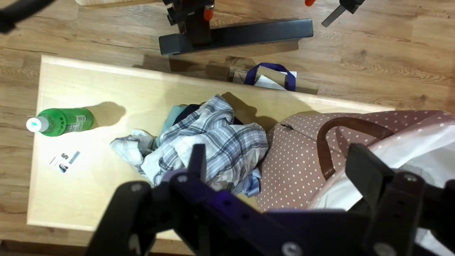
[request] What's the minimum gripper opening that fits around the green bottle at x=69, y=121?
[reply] 6.5 centimeters
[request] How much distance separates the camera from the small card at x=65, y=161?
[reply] 76.9 centimeters
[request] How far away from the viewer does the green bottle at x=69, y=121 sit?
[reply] 63.3 centimeters
